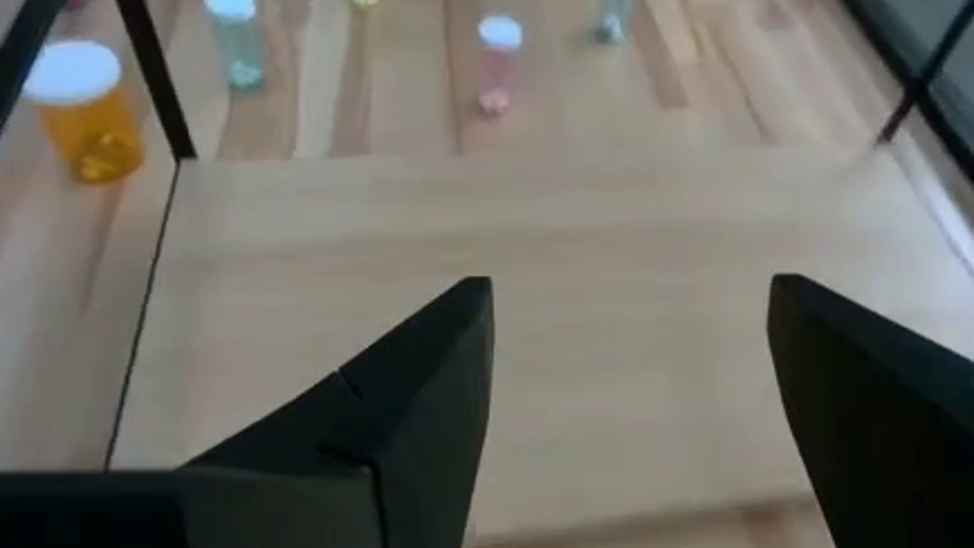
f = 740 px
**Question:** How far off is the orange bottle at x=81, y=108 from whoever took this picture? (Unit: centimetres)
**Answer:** ~36.7 cm.

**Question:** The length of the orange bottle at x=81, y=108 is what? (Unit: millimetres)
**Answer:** ~78 mm.

